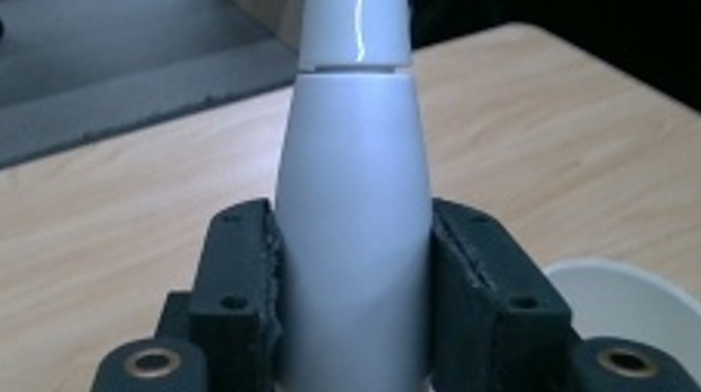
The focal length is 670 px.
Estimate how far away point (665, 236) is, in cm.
41.9
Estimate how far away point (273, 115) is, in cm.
50.7
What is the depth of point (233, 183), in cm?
44.5
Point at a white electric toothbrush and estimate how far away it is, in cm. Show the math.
Pixel: (353, 208)
Opposite edges: (275, 218), (430, 220)
Span in the image = sqrt((430 - 275)^2 + (220 - 218)^2) = 155 px
True span ≈ 2.2 cm
Distance from the camera = focal length * true span / span in the image = 670 * 2.2 / 155 = 9.5 cm
